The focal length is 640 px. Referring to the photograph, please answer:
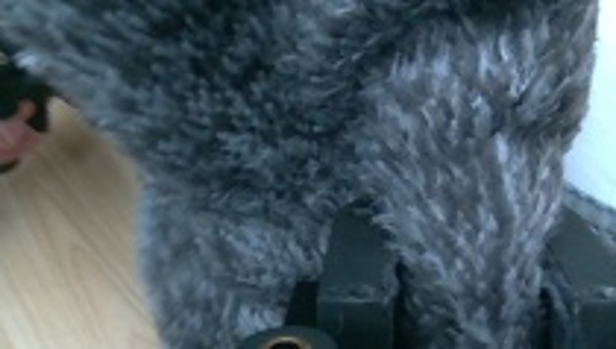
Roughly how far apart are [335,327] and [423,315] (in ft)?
0.044

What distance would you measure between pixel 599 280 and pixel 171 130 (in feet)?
0.210

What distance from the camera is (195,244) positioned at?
4.61 inches

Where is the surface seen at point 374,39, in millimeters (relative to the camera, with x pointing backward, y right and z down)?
(-88, 9, -18)

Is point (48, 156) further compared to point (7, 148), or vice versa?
point (48, 156)

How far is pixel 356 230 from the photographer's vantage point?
0.090 metres

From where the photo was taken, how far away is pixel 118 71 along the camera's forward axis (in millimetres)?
95

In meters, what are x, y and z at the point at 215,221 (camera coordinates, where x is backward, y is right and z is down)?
(-0.113, -0.015, 0.008)

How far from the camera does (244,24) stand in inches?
3.66

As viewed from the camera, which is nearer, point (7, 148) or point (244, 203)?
point (244, 203)

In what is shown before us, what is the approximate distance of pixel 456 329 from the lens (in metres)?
0.078

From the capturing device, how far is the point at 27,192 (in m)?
0.344

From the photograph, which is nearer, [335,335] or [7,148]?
[335,335]

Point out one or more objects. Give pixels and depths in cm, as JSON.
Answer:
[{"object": "cloth", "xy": [470, 285], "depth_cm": 7.8}]

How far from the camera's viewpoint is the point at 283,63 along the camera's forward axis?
9.3 cm

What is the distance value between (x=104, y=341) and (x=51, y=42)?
22.3cm

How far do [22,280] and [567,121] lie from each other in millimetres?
296

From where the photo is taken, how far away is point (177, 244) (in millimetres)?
121
